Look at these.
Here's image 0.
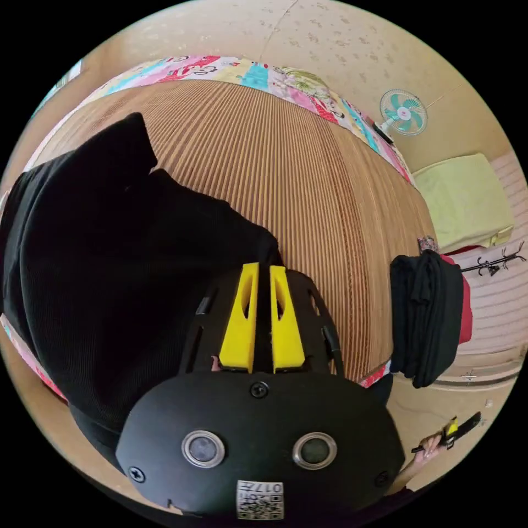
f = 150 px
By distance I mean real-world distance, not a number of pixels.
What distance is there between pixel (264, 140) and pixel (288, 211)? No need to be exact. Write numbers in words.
Eighteen centimetres
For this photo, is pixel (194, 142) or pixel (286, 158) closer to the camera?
Pixel (194, 142)
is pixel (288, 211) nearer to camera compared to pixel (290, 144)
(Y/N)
Y
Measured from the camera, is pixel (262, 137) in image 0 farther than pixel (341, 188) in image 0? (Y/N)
N
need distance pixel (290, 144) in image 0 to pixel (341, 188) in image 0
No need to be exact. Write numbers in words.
Fifteen centimetres
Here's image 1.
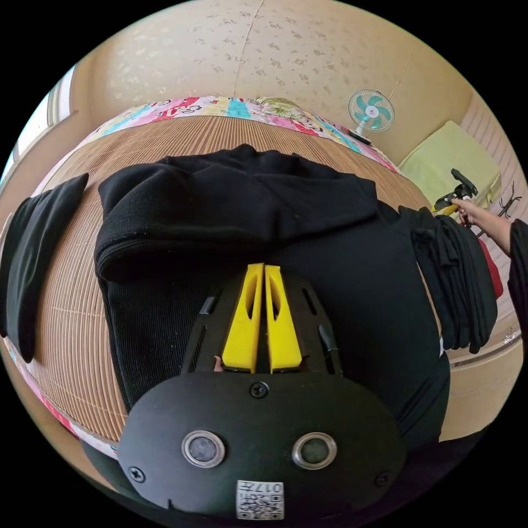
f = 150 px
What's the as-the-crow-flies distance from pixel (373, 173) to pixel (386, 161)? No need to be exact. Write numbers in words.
Sixty centimetres
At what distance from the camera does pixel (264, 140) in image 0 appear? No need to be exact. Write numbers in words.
Twenty-five centimetres
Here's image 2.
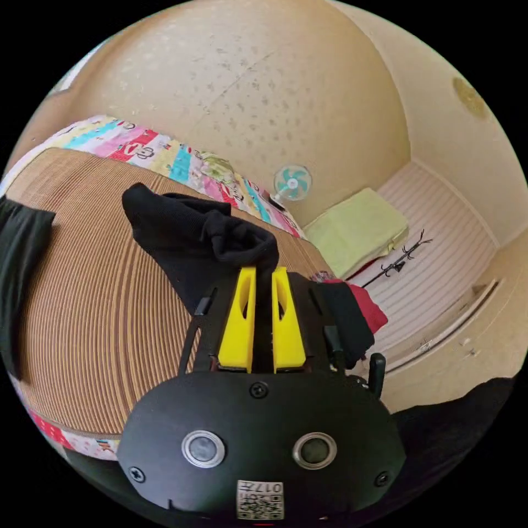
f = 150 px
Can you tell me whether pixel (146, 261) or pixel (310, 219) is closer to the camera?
Pixel (146, 261)
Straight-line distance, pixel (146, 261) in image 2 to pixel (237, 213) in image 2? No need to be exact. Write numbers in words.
Sixty centimetres
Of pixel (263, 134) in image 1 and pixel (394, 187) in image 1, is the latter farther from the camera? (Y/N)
Y
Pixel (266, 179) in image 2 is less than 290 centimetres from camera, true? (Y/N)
Y
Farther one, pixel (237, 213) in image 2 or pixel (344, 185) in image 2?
Pixel (344, 185) in image 2
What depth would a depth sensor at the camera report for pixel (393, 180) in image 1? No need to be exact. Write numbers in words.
Fifty-two centimetres
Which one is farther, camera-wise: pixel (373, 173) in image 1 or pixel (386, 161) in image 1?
Pixel (386, 161) in image 1
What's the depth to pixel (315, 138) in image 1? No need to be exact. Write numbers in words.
Forty-eight centimetres
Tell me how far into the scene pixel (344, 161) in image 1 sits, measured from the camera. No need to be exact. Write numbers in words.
Forty-one centimetres
